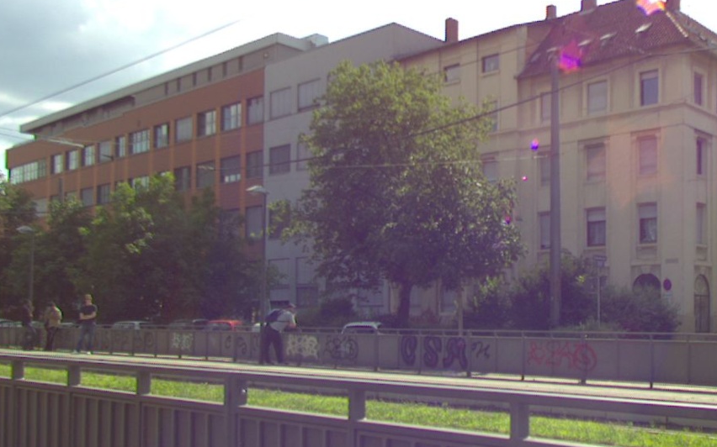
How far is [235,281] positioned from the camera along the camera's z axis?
183 feet

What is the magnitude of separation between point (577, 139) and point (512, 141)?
4.33m

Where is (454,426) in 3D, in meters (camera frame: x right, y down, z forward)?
(1.32, 2.74, 11.40)

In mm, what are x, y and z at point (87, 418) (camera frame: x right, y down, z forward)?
(-4051, 2892, 13165)

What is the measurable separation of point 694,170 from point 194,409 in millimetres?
34985

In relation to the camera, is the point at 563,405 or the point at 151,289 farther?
the point at 151,289

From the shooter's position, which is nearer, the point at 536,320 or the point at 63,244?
the point at 536,320

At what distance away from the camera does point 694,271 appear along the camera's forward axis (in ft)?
135

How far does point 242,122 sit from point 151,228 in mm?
18751

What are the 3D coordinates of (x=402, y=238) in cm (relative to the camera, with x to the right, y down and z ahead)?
(162, 50, 3014)

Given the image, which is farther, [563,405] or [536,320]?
[536,320]

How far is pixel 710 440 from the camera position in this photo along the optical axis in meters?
9.52

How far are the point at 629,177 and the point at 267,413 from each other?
34.2 metres

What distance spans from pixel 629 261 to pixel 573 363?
1143 inches

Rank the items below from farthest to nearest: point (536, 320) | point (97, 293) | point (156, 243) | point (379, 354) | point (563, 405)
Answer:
point (97, 293) → point (156, 243) → point (536, 320) → point (379, 354) → point (563, 405)

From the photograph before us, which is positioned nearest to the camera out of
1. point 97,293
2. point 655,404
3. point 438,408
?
point 655,404

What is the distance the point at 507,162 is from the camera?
160 ft

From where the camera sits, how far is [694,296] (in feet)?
135

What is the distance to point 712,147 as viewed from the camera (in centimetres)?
4331

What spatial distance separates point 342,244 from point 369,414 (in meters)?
23.2

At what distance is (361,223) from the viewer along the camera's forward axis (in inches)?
1357

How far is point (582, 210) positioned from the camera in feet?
148

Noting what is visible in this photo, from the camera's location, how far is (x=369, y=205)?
37.5 m
